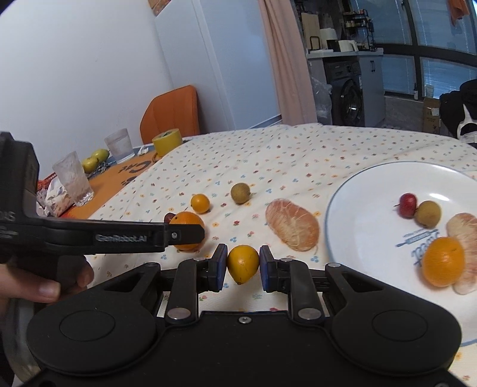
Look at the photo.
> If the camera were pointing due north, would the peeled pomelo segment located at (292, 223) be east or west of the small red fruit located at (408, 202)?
West
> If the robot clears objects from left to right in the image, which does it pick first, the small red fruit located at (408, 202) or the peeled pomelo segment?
The peeled pomelo segment
